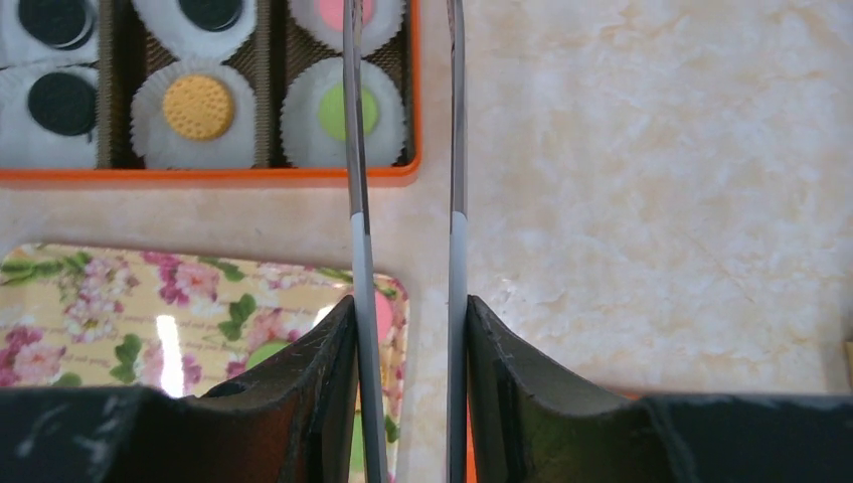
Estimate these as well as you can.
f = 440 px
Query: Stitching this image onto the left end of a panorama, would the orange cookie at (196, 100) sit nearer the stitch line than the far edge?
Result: no
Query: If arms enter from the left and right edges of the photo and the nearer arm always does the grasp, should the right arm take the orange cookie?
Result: no
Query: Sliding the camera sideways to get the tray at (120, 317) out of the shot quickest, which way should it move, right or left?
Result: right
